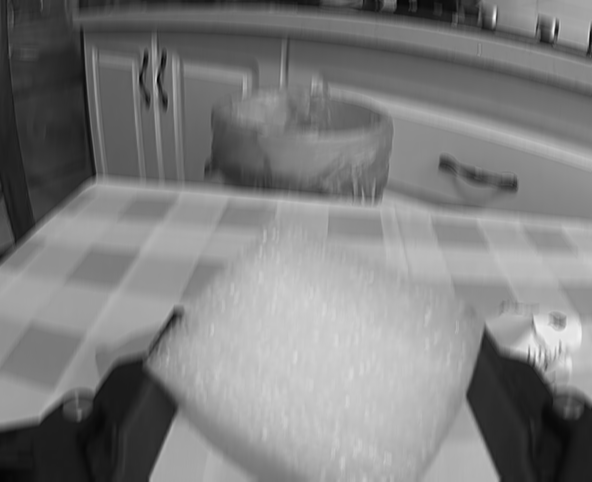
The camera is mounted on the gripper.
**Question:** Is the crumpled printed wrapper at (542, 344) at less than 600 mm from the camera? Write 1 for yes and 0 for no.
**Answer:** 1

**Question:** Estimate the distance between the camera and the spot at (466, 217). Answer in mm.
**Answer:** Approximately 482 mm

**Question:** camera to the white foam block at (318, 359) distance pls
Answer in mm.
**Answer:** Approximately 87 mm

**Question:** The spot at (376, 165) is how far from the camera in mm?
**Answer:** Approximately 538 mm

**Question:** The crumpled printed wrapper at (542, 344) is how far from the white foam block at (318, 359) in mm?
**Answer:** Approximately 223 mm

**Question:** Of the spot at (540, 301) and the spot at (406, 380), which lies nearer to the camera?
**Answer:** The spot at (406, 380)

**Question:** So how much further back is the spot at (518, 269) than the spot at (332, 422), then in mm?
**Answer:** Approximately 314 mm

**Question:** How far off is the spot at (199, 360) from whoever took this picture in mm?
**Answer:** Approximately 87 mm

